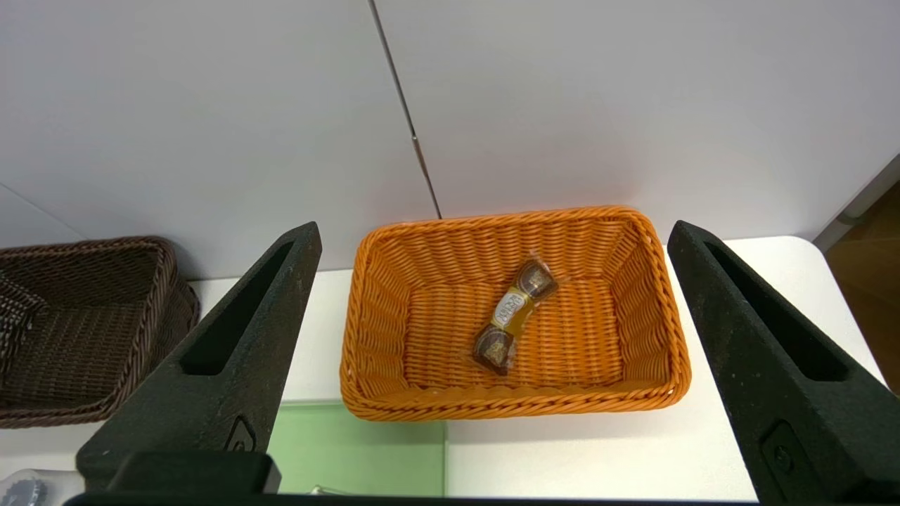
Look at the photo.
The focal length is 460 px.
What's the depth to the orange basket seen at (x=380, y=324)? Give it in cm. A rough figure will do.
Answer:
Approx. 46 centimeters.
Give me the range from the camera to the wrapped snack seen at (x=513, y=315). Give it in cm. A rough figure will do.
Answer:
Approx. 45 centimeters.
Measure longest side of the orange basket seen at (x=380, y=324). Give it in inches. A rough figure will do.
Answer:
Approx. 12 inches.
